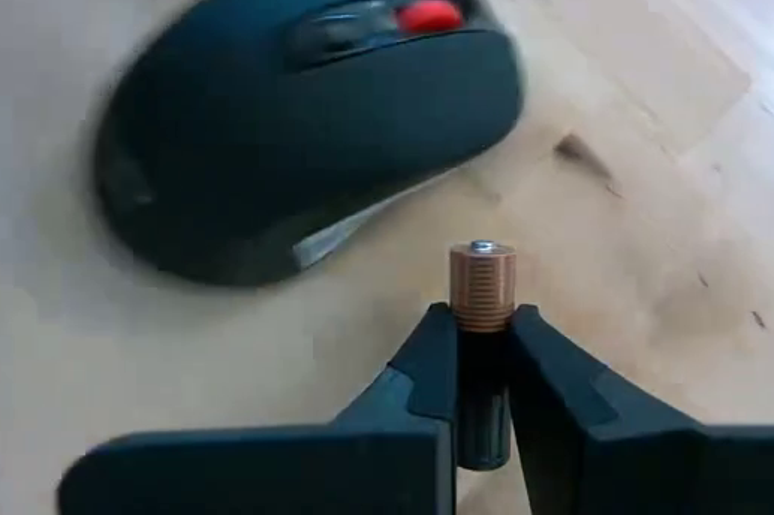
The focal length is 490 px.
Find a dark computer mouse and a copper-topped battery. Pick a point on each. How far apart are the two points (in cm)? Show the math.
Dark computer mouse: pixel (327, 86), depth ≈ 9.4 cm
Copper-topped battery: pixel (482, 259), depth ≈ 9.5 cm
Gap across the image ≈ 4.5 cm
Depth gap = 9.5 − 9.4 = 0.1 cm
Distance = √(gap across the image² + depth gap²) = √(4.5² + 0.1²) = 4.5 cm
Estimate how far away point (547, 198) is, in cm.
13.3
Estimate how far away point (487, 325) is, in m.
0.096
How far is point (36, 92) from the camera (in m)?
0.130
